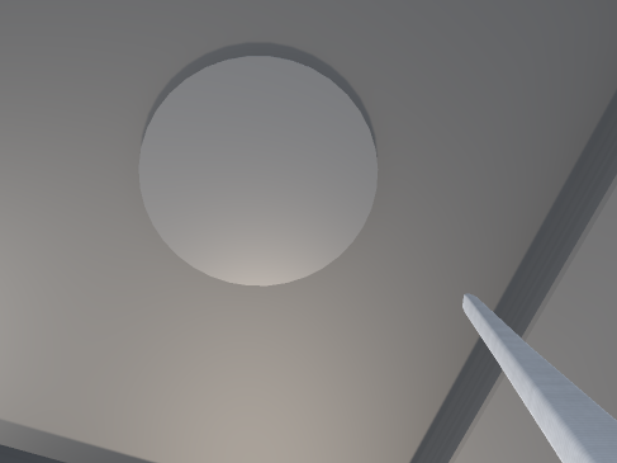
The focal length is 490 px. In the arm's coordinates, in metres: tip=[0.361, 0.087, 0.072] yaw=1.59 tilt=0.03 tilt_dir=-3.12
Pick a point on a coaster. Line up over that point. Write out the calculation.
Coaster: pixel (257, 170)
Going straight down, the gripper lands at: (241, 196)
Gap right in the image ≈ 0.006 m
Gap up in the image ≈ 0.011 m
Image right, in the arm's axes = (cos(yaw), sin(yaw)) = (cos(1.59), sin(1.59)) = (-0.019, 1.000)
Image up, in the arm's axes = (-sin(yaw), cos(yaw)) = (-1.000, -0.019)
Move = gap right × image right + gap up × image up = 0.006 × (-0.019, 1.000) + 0.011 × (-1.000, -0.019) = (-0.011, 0.006) m
Goal = tip + move = (0.361, 0.087) + (-0.011, 0.006) = (0.350, 0.093) m
Distance to move = √((-0.011)² + 0.006²) = 0.013 m
Lined up before moving (within 0.02 m)? 0.013 < 0.02, so yes
